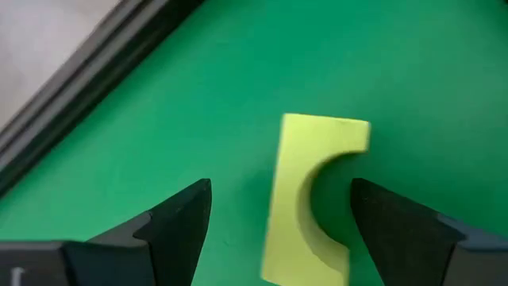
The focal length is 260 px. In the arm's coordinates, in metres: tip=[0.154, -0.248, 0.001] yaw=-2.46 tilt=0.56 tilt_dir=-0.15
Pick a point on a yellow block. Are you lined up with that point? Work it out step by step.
Yellow block: at (289, 199)
Where the gripper would land: (282, 187)
Gap right in the image ≈ 0.009 m
Gap up in the image ≈ -0.001 m
Image right, in the arm's axes = (cos(yaw), sin(yaw)) = (cos(-2.46), sin(-2.46)) = (-0.777, -0.630)
Image up, in the arm's axes = (-sin(yaw), cos(yaw)) = (0.630, -0.777)
Move = gap right × image right + gap up × image up = 0.009 × (-0.777, -0.630) + (-0.001) × (0.630, -0.777) = (-0.008, -0.005) m
Goal = tip + move = (0.154, -0.248) + (-0.008, -0.005) = (0.146, -0.253) m
Length of the move = √((-0.008)² + (-0.005)²) = 0.009 m
Lined up (within 0.02 m)? 0.009 < 0.02, so yes
